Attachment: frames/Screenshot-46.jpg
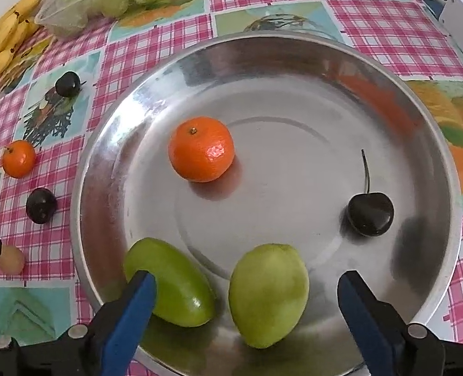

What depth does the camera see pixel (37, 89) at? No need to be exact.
Pixel (37, 89) sits about 28 cm away.
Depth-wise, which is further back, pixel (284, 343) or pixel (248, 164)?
Pixel (248, 164) is the farther one.
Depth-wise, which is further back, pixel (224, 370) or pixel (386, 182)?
I think pixel (386, 182).
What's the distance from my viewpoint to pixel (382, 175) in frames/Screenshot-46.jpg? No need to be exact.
16 cm from the camera.
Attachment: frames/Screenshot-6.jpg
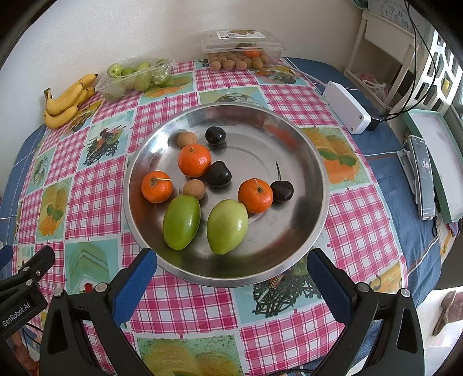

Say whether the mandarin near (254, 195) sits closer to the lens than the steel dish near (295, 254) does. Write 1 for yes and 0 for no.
0
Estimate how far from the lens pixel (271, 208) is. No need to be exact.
Roughly 20 cm.
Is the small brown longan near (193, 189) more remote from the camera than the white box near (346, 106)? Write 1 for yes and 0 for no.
0
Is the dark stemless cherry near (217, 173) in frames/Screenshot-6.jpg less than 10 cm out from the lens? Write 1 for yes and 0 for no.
0
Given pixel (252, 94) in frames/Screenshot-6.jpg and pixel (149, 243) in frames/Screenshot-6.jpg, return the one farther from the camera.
Looks like pixel (252, 94) in frames/Screenshot-6.jpg.
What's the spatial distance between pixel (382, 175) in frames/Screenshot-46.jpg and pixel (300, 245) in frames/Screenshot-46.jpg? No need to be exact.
About 7 cm, straight-line.
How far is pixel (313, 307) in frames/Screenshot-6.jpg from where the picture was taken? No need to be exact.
Looks like 15 cm.
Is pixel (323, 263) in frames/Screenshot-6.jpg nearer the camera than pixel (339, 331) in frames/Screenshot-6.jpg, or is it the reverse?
Pixel (323, 263) in frames/Screenshot-6.jpg, by the look of it.
